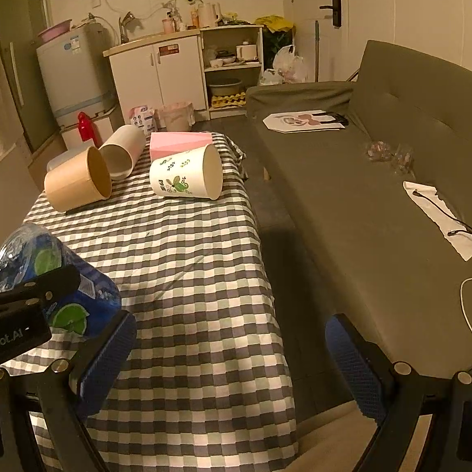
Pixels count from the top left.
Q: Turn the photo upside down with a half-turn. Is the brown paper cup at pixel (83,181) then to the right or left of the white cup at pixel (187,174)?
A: right
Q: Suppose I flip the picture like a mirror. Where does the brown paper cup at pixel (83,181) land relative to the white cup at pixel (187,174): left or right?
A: right
